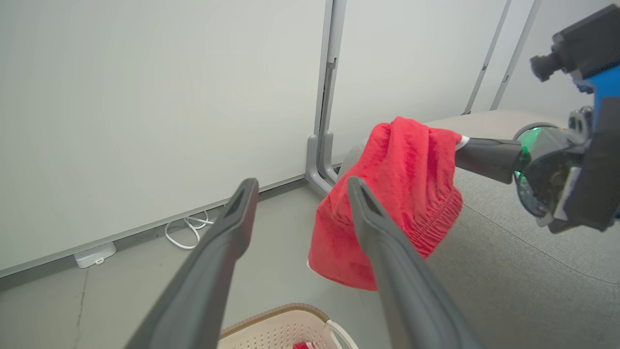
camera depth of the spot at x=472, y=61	1.205 m
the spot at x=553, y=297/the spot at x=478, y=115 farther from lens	The spot at x=478, y=115
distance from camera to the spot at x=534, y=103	1.136 m
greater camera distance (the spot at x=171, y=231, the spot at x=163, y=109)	The spot at x=171, y=231
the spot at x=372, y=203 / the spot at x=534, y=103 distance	1.563 m
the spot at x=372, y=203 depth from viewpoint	0.083 m
